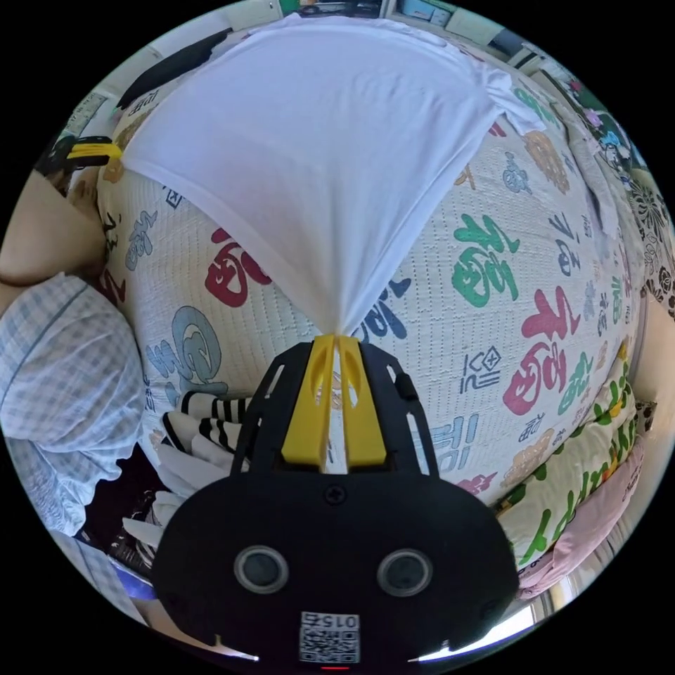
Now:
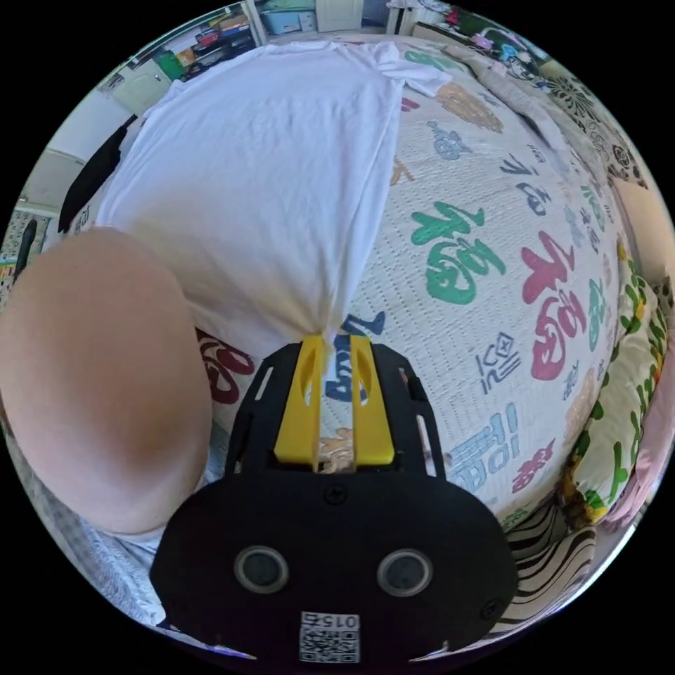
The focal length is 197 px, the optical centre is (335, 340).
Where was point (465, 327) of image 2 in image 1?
[467, 325]
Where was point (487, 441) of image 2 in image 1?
[444, 439]
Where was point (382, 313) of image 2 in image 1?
[408, 280]
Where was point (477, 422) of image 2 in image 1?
[443, 415]
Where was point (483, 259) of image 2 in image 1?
[503, 278]
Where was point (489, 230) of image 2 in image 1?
[517, 259]
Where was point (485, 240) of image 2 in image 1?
[510, 265]
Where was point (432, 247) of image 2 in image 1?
[468, 248]
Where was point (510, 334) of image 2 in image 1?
[500, 352]
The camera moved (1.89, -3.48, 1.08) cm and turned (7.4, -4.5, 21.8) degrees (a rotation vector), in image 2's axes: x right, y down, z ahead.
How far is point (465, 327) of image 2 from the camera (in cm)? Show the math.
Match in image 1: (467, 325)
Lens distortion: too large to triangulate
Estimated depth: about 16.6 cm
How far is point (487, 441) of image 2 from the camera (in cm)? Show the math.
Match in image 1: (444, 439)
Lens distortion: too large to triangulate
Estimated depth: about 18.9 cm
